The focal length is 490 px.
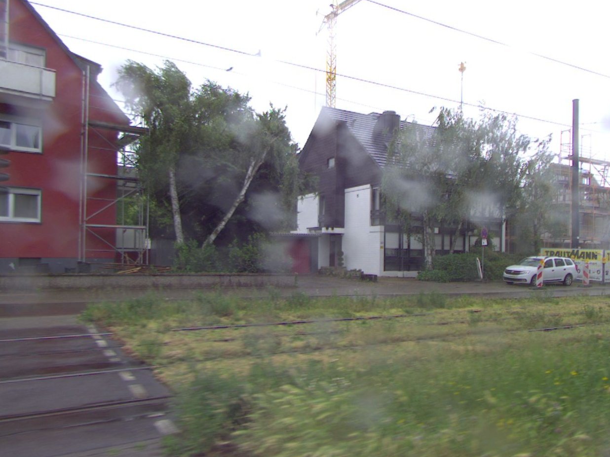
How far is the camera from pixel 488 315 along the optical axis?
11.2m

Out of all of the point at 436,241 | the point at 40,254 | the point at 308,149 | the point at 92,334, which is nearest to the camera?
the point at 92,334

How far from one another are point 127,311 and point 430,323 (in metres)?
6.20

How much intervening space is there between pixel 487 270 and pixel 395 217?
6554 mm

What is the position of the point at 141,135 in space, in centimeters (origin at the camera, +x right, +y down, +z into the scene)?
(-669, -366, 2000)

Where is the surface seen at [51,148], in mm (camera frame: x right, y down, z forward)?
(-10269, -3129, 19814)

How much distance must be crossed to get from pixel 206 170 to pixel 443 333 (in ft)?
61.0

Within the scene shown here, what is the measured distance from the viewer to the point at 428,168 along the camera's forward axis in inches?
1186

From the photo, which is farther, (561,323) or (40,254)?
(40,254)

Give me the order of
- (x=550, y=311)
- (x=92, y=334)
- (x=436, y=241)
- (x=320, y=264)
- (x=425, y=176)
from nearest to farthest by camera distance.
(x=92, y=334), (x=550, y=311), (x=425, y=176), (x=320, y=264), (x=436, y=241)

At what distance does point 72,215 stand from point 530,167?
1061 inches

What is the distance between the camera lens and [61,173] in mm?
20019

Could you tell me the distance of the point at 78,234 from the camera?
797 inches

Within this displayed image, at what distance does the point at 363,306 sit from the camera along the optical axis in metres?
12.3

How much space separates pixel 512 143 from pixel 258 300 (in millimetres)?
21179

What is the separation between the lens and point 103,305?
10299 millimetres

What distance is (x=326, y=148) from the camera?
34.9 meters

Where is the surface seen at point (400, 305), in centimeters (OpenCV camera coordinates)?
(253, 196, 1272)

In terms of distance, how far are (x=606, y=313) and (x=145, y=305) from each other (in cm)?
1107

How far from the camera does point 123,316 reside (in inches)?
380

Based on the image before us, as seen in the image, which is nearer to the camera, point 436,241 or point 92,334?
point 92,334

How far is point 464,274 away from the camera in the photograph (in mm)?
27045

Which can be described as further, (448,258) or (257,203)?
(448,258)
